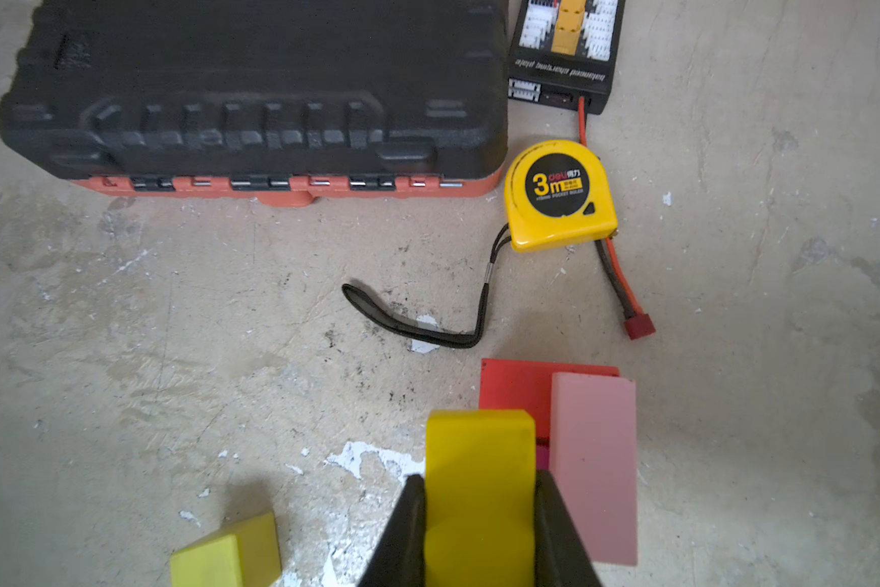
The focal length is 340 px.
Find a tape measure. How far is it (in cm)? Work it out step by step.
Location: (560, 211)
Edge pixels: (549, 141), (566, 245)
Size in pixels = √((566 − 549)² + (245 − 141)²) = 105 px
Physical size ≈ 5.5 cm
Distance = focal length × physical size ÷ size in pixels = 340 × 5.5 ÷ 105 = 17.8 cm
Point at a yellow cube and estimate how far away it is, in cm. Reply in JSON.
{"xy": [227, 567], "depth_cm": 14.9}
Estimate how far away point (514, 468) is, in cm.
8.5
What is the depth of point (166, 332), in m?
0.204
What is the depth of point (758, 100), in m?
0.224
